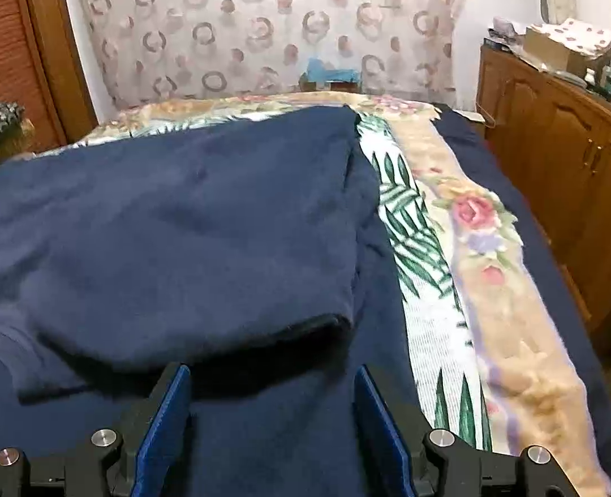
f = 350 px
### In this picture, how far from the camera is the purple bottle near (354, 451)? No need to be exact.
I can't tell, because I don't see any purple bottle.

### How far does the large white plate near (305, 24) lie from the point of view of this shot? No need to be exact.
I don't see any large white plate in this image.

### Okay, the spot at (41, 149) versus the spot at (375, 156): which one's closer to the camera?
The spot at (375, 156).

